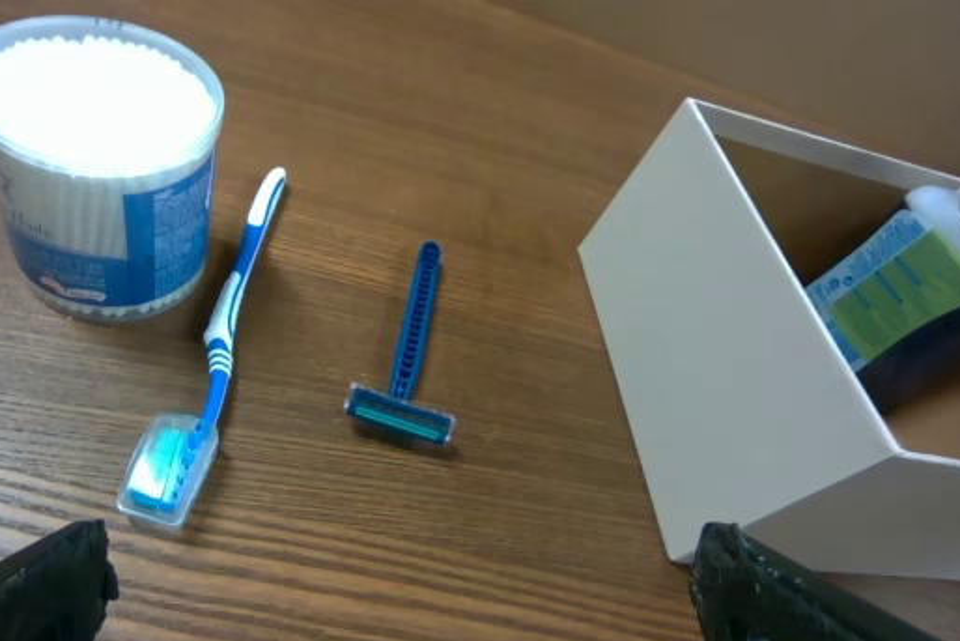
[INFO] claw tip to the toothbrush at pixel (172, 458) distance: 12.9 cm
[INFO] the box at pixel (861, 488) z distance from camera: 18.8 cm
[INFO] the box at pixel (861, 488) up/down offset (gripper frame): Down 5.3 cm
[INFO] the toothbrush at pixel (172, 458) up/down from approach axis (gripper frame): Down 5.1 cm
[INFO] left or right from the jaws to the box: Right
